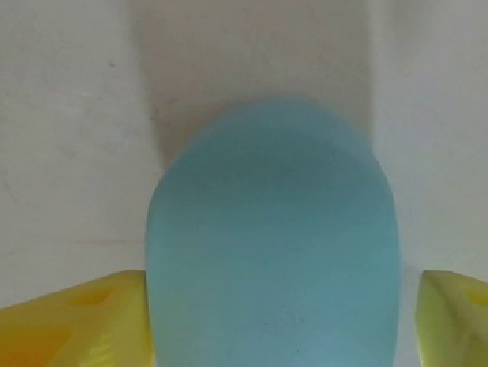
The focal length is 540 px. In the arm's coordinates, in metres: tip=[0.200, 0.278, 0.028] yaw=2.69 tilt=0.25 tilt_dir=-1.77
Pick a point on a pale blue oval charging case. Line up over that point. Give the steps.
Pale blue oval charging case: pixel (273, 270)
Spot straight below the gripper: (288, 298)
Gap right in the picture ~ -0.001 m
Gap up in the picture ~ 0.012 m
Picture right, in the arm's axes = (cos(yaw), sin(yaw)) = (cos(2.69), sin(2.69)) = (-0.900, 0.436)
Picture up, in the arm's axes = (-sin(yaw), cos(yaw)) = (-0.436, -0.900)
Move = gap right * picture right + gap up * picture up = -0.001 * (-0.900, 0.436) + 0.012 * (-0.436, -0.900) = (-0.004, -0.011) m
New position = tip + move = (0.200, 0.278) + (-0.004, -0.011) = (0.196, 0.267) m
Distance to move = sqrt((-0.004)**2 + (-0.011)**2) = 0.012 m
Lined up to begin with (within 0.02 m)? 0.012 < 0.02, so yes
